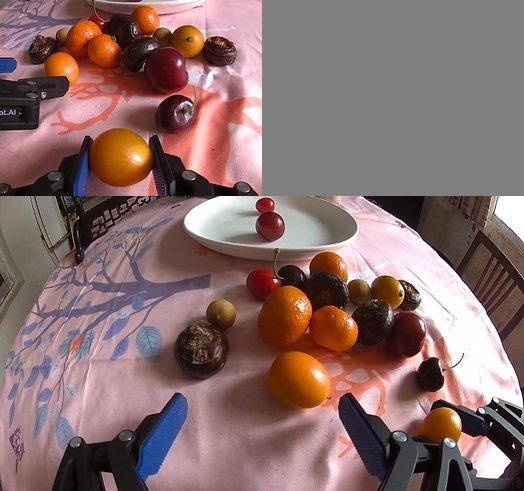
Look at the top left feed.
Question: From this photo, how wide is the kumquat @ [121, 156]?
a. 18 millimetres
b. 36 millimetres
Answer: b

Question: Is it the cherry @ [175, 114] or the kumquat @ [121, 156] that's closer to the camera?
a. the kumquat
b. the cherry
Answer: a

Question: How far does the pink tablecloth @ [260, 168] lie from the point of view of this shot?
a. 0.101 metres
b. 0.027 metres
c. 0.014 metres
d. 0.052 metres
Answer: a

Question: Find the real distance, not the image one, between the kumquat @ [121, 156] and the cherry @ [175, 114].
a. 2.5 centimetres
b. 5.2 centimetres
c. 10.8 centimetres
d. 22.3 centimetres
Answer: b

